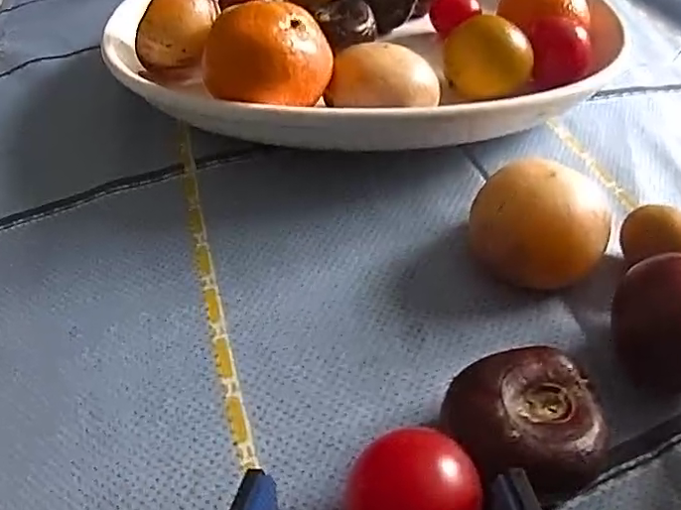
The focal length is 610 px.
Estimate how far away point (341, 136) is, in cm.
19.9
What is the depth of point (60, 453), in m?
0.151
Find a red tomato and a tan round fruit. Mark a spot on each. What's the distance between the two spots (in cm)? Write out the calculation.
Red tomato: pixel (416, 495), depth ≈ 11.9 cm
Tan round fruit: pixel (537, 221), depth ≈ 17.3 cm
Offset in the image plane ≈ 7.6 cm
Depth offset = 17.3 − 11.9 = 5.4 cm
Total distance = √(offset in the image plane² + depth offset²) = √(7.6² + 5.4²) = 9.3 cm
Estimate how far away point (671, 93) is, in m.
0.285
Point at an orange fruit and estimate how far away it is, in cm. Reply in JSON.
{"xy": [267, 52], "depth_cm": 18.5}
